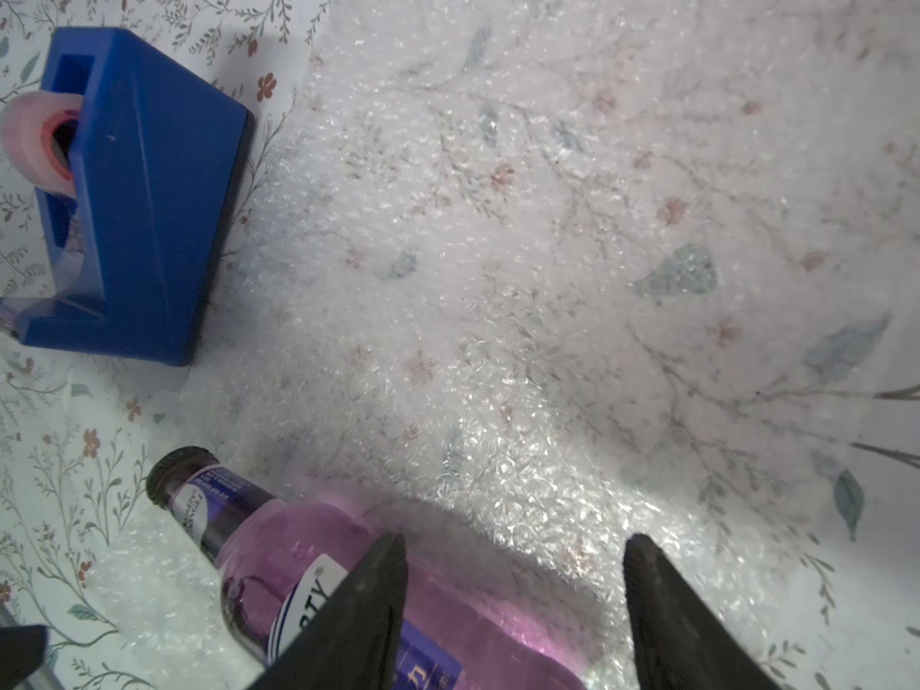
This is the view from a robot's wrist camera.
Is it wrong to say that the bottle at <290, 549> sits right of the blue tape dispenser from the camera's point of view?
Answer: No
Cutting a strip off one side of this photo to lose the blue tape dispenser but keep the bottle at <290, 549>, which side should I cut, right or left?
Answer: Left
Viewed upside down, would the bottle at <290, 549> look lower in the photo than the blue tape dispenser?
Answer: No
